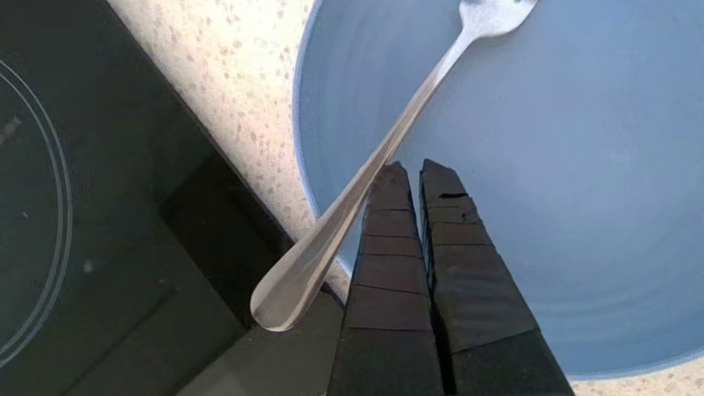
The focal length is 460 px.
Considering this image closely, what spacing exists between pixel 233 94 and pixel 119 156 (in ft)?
0.220

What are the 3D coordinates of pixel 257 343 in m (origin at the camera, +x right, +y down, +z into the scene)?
(-0.045, 0.069, 0.219)

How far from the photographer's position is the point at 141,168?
230 mm

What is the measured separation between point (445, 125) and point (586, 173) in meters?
0.058

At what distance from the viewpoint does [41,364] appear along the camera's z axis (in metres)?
0.247

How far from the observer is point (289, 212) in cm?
21.7

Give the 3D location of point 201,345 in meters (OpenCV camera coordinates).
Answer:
(-0.073, 0.072, 0.226)

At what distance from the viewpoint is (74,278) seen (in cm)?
24.0

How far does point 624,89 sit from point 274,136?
0.147 metres

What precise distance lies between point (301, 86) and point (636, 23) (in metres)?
0.128

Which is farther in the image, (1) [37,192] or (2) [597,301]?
(1) [37,192]

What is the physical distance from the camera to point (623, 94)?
0.172 meters

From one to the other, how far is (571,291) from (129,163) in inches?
8.29

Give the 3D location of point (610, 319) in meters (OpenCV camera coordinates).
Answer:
(0.099, 0.046, 0.171)

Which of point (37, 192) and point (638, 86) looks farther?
point (37, 192)

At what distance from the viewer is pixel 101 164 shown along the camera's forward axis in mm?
234

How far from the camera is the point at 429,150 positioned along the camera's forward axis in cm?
19.1

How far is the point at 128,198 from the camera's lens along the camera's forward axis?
0.232 meters

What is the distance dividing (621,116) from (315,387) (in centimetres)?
17.3

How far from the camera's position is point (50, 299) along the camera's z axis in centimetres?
24.4
